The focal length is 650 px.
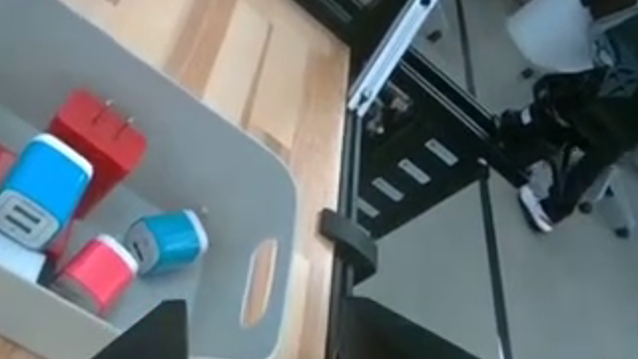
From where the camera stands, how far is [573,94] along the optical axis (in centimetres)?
77.6

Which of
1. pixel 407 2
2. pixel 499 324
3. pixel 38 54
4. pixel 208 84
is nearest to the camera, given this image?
pixel 38 54

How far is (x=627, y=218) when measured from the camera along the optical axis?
408.9cm

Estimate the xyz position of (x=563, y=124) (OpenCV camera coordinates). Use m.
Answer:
(0.269, -0.060, 0.785)

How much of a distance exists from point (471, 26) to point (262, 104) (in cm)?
412.5

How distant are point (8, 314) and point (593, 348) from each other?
3.094 m

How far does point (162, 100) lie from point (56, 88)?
0.193ft

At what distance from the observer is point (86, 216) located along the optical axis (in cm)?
34.7

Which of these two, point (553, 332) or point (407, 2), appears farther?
point (553, 332)

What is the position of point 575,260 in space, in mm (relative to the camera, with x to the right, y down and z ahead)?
(1251, 409, 3438)

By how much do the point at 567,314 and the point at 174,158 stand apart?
9.668 feet

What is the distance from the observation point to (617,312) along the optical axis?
11.251ft

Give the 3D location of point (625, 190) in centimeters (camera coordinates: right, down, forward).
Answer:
(191.4, 8.0, 446.9)

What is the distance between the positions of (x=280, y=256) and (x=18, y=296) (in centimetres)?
13.2

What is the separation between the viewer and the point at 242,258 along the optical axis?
0.357 meters

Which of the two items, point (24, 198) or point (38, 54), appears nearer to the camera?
point (24, 198)

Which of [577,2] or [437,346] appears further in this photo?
[577,2]

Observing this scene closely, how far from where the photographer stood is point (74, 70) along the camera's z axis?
1.085ft

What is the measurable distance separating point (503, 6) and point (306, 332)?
529.4 centimetres

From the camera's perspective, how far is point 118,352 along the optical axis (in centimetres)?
7.8

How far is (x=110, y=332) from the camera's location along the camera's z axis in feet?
0.831

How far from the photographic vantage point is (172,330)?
0.288 feet

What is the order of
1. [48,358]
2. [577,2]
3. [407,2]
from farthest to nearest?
[577,2], [407,2], [48,358]
